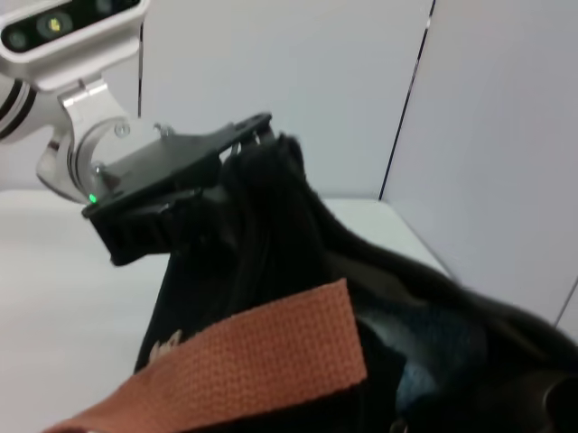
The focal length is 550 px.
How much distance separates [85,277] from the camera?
61.1 cm

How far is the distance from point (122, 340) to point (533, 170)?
0.470 metres

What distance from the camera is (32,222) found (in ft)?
2.249

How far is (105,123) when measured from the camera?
0.307 meters

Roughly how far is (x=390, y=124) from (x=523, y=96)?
10.41 inches

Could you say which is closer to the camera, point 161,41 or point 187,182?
point 187,182

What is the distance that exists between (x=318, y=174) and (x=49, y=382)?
20.37 inches

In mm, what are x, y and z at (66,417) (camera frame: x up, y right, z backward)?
(-162, -185, -447)

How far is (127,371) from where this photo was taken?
502 millimetres

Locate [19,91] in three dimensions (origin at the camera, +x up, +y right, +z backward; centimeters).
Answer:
(7.7, -16.7, -33.4)

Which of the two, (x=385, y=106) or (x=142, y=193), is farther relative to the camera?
(x=385, y=106)

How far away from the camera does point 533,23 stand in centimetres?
60.5

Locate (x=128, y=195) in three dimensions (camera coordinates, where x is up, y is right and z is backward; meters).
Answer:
(0.010, -0.073, -0.242)

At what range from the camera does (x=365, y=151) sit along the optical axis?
0.876 meters

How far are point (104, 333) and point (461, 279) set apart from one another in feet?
1.492

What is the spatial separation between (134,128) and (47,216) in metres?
0.470

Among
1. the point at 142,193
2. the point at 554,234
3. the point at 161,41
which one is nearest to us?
the point at 142,193

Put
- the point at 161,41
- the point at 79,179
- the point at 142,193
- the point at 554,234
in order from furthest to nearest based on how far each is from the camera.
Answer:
the point at 161,41
the point at 554,234
the point at 79,179
the point at 142,193

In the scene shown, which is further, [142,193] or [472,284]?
[472,284]

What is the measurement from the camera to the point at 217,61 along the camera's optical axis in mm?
742

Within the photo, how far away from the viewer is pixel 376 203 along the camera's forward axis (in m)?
0.917

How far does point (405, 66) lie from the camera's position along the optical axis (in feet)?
2.678

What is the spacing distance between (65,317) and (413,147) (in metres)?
0.544
